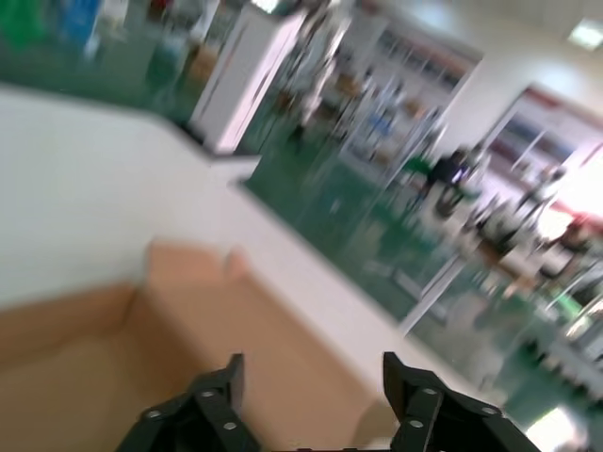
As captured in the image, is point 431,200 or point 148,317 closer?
point 148,317

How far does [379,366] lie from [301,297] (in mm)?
147

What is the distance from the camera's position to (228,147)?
226.7 cm

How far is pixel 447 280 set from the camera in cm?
175.9

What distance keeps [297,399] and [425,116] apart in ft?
20.043

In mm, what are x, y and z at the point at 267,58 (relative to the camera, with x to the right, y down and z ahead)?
(-198, -932, 2021)

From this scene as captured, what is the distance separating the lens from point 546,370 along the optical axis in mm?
2691

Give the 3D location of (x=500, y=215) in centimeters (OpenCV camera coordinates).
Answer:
(83.9, -5.5, 155.7)

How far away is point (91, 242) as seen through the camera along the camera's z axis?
1.373 feet

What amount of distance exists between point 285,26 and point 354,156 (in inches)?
159.82

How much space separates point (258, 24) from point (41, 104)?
165.3 cm

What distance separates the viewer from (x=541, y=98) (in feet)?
17.530

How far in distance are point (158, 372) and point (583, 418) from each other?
305.0 centimetres

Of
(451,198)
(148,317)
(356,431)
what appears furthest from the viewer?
(451,198)

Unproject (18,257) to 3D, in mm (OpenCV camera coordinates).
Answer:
(-272, 28, 349)

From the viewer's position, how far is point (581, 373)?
97.41 inches

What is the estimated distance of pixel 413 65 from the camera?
19.398 ft

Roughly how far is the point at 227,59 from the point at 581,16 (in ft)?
17.366

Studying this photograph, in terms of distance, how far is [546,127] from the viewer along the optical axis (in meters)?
5.334

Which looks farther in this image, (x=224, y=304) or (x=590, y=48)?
(x=590, y=48)

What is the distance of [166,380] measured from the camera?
1.030 ft

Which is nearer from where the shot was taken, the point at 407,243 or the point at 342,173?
the point at 407,243

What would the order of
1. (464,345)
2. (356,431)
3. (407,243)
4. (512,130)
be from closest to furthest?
(356,431) → (464,345) → (407,243) → (512,130)
